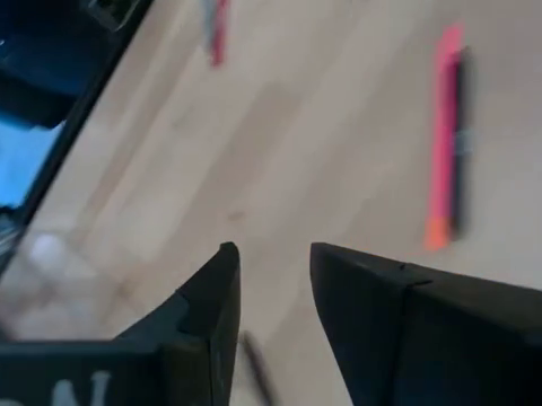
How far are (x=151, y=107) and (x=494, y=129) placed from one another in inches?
13.01

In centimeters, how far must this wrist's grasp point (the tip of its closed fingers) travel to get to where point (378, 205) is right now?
21.8

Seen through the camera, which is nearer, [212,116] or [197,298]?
[197,298]

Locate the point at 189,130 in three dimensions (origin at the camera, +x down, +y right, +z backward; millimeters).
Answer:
(-77, -87, -390)

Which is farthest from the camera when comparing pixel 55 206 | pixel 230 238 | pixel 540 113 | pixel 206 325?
pixel 55 206

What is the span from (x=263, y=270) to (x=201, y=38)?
256mm

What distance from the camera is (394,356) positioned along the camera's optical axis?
65 millimetres

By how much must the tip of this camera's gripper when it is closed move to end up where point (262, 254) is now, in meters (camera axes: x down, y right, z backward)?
(0.029, -0.011, -0.231)

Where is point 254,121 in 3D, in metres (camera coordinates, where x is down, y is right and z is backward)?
(-0.079, -0.016, -0.361)

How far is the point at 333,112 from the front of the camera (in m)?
0.333

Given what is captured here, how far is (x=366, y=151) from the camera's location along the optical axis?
31.9cm

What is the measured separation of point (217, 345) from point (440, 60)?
1.028ft

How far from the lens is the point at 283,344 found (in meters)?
0.324

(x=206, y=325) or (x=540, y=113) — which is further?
(x=540, y=113)

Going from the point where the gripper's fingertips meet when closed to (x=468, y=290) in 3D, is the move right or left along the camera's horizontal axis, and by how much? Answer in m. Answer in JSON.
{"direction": "right", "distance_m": 0.028}

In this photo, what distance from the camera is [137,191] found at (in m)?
0.406

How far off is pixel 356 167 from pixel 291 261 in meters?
0.098

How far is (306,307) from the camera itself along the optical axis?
0.321 meters

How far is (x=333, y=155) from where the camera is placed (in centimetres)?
32.9

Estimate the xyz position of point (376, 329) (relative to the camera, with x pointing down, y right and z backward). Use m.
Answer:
(0.024, 0.020, -0.072)

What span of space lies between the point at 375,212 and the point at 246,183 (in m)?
0.121

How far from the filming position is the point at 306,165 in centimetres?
33.7

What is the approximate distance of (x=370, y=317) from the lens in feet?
0.242

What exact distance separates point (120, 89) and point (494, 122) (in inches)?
15.20

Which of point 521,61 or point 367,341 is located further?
point 521,61

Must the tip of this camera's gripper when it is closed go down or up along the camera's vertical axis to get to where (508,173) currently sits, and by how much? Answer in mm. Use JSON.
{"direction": "up", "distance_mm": 40}

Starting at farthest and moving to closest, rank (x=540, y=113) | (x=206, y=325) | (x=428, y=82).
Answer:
(x=428, y=82), (x=540, y=113), (x=206, y=325)
